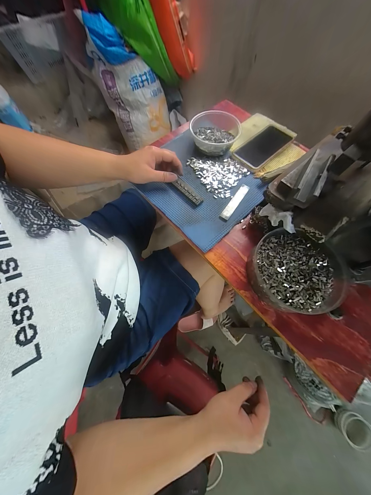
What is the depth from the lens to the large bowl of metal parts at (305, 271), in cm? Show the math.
Opposite edges: (246, 272), (348, 273)
Real size across the line of sight: about 17.2 cm
Size in the image = sqrt((348 - 246)^2 + (273 - 272)^2) = 102 px
Focal length: about 160 px
Distance = focal length * real size / size in the image = 160 * 17.2 / 102 = 27.0 cm
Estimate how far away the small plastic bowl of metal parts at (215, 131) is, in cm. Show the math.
Opposite edges: (189, 129), (240, 129)
Real size across the line of sight: about 11.9 cm
Size in the image = 240 - 189 = 51 px
Distance = focal length * real size / size in the image = 160 * 11.9 / 51 = 37.3 cm
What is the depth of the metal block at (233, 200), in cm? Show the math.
Opposite edges: (246, 185), (222, 219)
Real size across the line of sight: about 8.6 cm
Size in the image = sqrt((246 - 222)^2 + (219 - 185)^2) = 42 px
Distance = focal length * real size / size in the image = 160 * 8.6 / 42 = 32.8 cm
